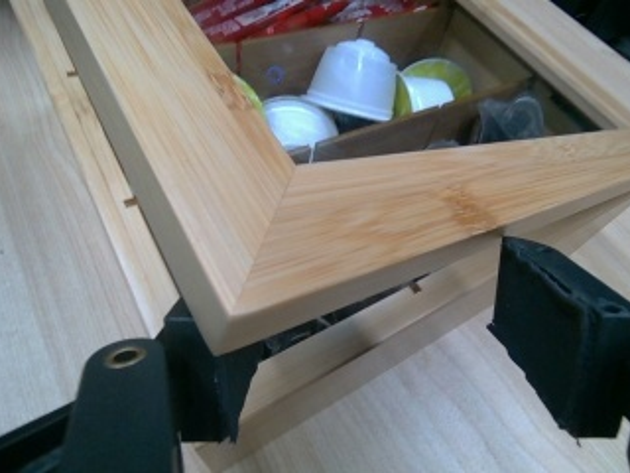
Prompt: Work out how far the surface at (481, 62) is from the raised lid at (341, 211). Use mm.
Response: 208 mm

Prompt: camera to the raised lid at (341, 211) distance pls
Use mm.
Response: 83 mm

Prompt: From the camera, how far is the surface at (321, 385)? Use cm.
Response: 13.2 cm

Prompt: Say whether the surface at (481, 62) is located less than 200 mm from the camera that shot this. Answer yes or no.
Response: No

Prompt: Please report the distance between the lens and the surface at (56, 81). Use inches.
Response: 6.6 in

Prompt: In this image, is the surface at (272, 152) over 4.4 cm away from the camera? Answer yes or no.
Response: Yes

